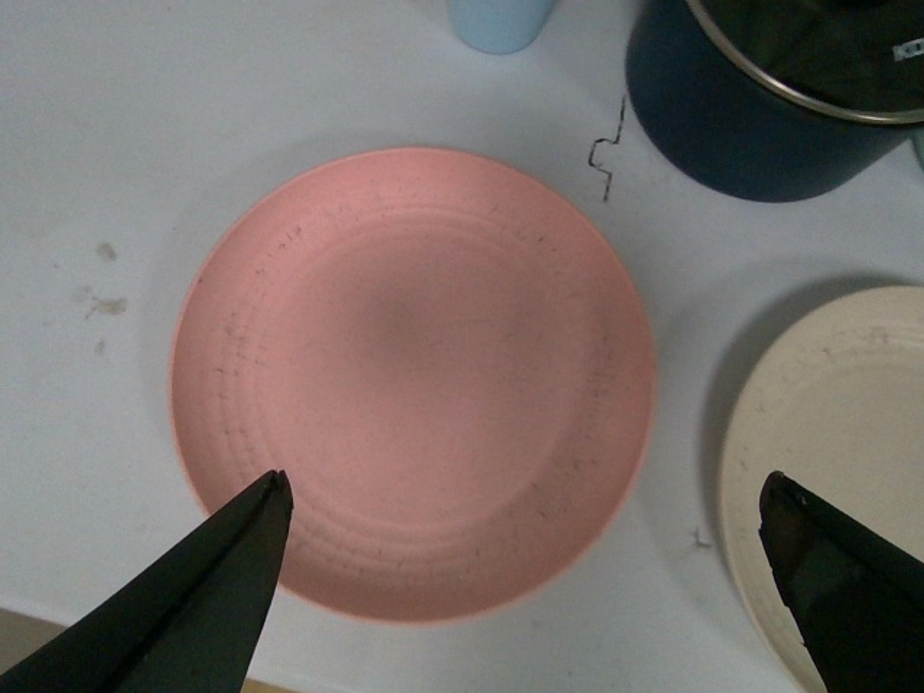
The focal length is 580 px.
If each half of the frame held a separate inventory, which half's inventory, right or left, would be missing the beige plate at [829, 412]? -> left
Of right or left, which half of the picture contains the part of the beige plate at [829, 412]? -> right
